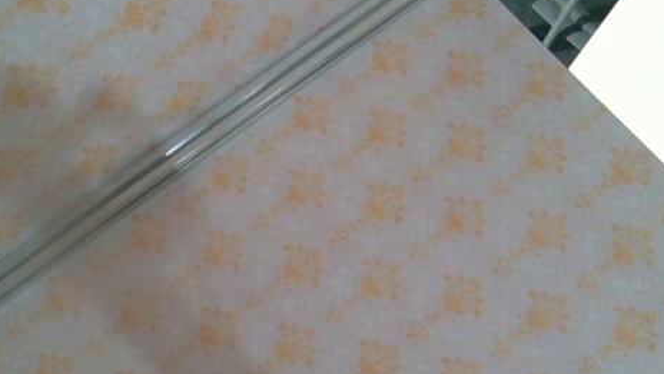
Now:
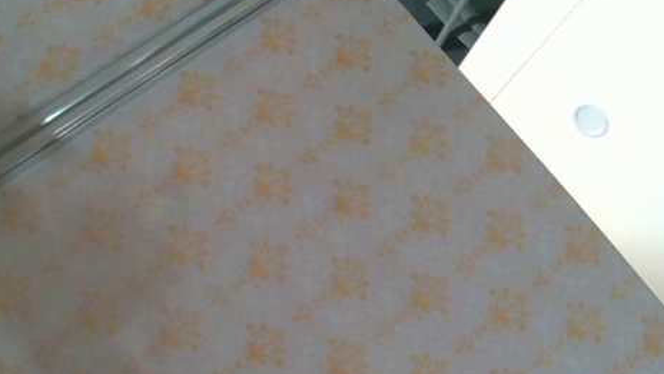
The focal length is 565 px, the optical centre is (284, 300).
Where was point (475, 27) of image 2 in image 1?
[586, 27]
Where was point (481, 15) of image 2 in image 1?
[593, 13]
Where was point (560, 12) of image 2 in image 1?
out of view
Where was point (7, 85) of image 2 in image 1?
[143, 119]
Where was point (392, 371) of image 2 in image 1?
out of view
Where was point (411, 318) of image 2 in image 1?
[528, 337]
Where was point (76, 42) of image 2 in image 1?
[203, 76]
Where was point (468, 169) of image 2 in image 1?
[590, 183]
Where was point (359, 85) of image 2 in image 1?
[472, 101]
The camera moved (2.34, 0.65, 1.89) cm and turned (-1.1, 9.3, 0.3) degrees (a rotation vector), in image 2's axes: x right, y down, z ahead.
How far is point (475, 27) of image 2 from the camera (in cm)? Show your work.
Match in image 1: (586, 27)
Lens distortion: small
With the camera's turn undone = (586, 27) rotated by (1.1, -9.3, -0.3) degrees = (477, 32)
Shift in y = 32 − 27 = 5 px, too small to triangulate
Estimated depth ≈ 237.7 cm
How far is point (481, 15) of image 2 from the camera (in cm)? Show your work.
Match in image 1: (593, 13)
Lens distortion: small
With the camera's turn undone = (593, 13) rotated by (1.1, -9.3, -0.3) degrees = (484, 19)
Shift in y = 19 − 15 = 4 px, too small to triangulate
Estimated depth ≈ 238.7 cm
